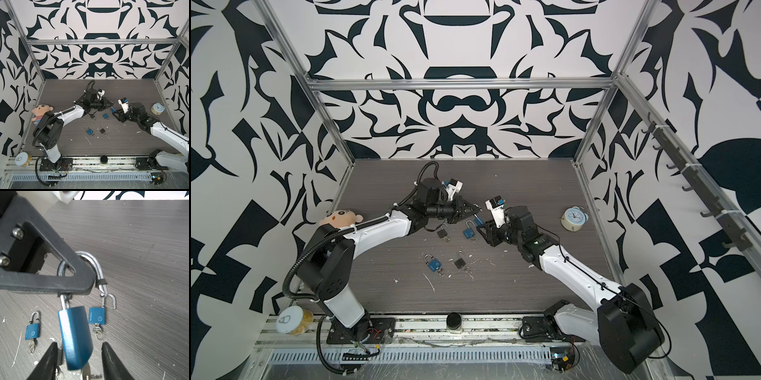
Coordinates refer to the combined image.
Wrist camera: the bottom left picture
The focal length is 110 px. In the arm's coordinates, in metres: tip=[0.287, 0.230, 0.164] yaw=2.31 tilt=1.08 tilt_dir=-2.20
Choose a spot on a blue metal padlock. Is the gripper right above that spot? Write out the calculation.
Blue metal padlock: pixel (74, 335)
Going straight down, the gripper lands at: (78, 346)
Error right in the image ≈ 0.008 m (measured parallel to the ground, though from here the point appears left of the landing spot)
Error up in the image ≈ 0.005 m
Image right, in the arm's axes = (cos(yaw), sin(yaw)) = (cos(2.31), sin(2.31)) = (-0.674, 0.739)
Image up, in the arm's axes = (-sin(yaw), cos(yaw)) = (-0.739, -0.674)
Move = error right * image right + error up * image up = 0.008 * (-0.674, 0.739) + 0.005 * (-0.739, -0.674) = (-0.009, 0.003) m
Target = tip + move = (0.287, 0.230) + (-0.009, 0.003) = (0.278, 0.233) m
Length of the move = sqrt((-0.009)^2 + 0.003^2) = 0.009 m
Lined up (within 0.02 m)? 0.009 < 0.02, so yes
